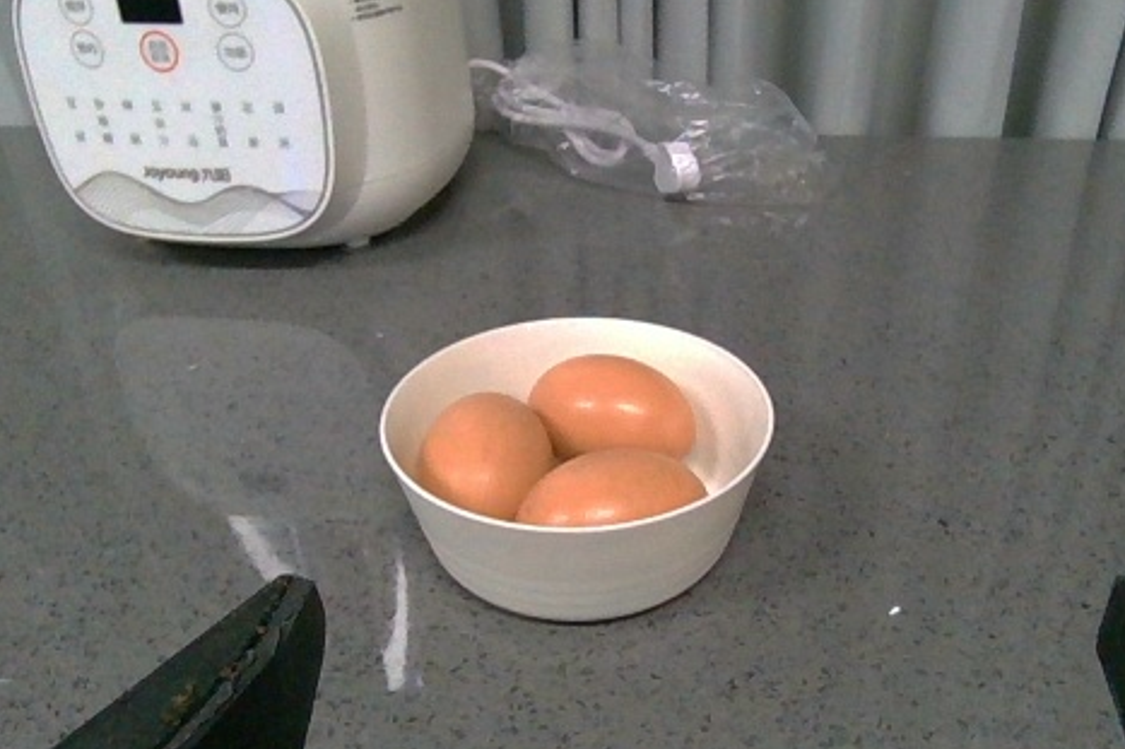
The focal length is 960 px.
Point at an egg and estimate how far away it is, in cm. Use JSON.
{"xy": [608, 403], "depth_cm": 30.9}
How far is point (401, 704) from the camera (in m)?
0.255
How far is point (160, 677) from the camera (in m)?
0.079
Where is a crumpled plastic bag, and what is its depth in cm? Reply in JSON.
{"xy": [649, 121], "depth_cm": 62.8}
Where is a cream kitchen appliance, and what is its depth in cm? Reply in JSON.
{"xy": [227, 42], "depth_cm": 42.9}
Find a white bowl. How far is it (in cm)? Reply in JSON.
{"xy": [579, 559], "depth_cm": 25.0}
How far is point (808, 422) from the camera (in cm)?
37.1
